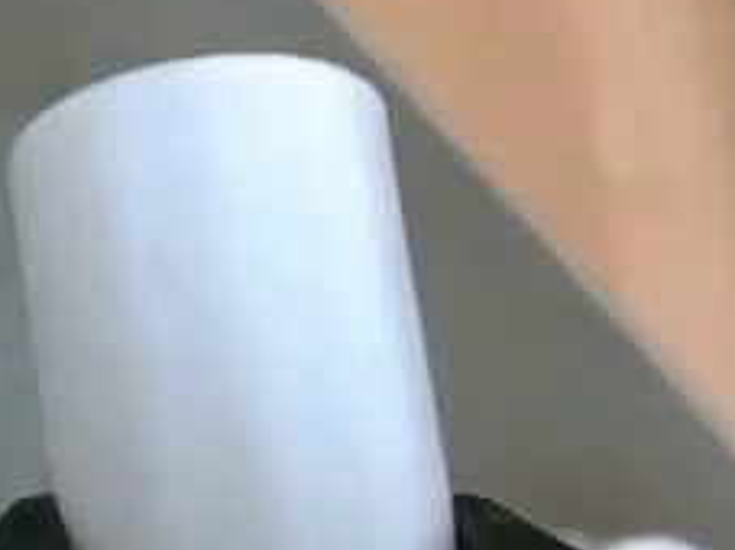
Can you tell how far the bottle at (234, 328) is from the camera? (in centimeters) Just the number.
9
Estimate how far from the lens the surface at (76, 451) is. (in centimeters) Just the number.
9
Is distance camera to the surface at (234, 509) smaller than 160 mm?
Yes
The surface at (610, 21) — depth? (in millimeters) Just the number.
296
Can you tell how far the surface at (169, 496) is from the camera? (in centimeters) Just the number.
8
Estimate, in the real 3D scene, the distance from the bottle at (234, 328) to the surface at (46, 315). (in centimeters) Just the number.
2
